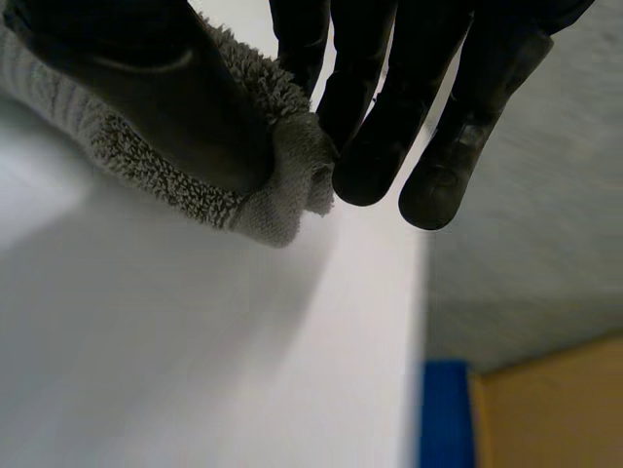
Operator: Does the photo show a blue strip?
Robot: Yes.
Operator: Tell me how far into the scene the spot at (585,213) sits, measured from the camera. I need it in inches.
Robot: 24.7
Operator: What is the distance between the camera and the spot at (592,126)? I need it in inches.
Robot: 21.9
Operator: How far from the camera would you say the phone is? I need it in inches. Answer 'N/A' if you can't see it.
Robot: N/A
